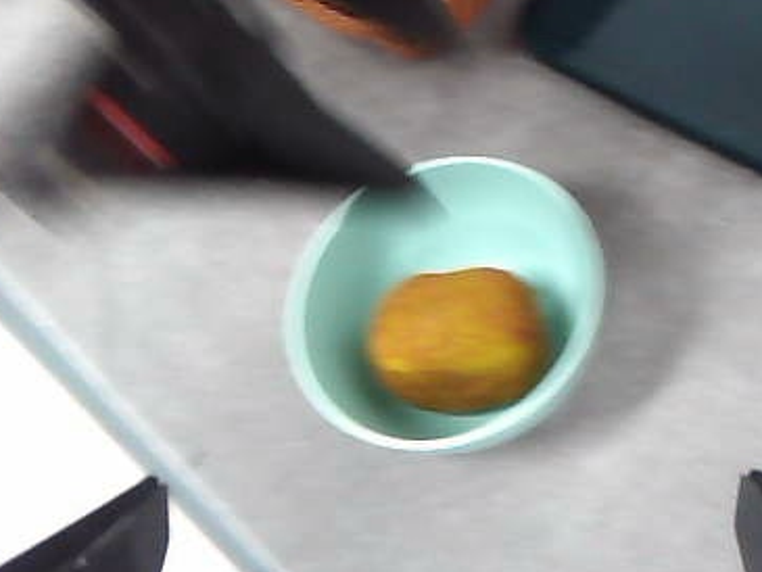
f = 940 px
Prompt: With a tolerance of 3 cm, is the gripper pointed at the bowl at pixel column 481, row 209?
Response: Nope.

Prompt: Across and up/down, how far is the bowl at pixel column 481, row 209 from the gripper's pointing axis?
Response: Right: 1.2 cm / down: 4.4 cm.

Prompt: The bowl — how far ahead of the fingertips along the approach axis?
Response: 27.5 cm.

